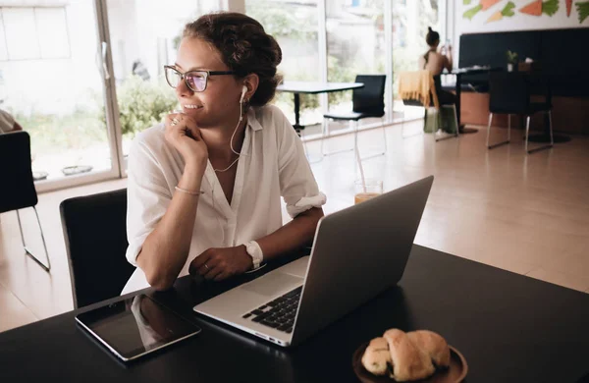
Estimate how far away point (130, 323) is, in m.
0.968
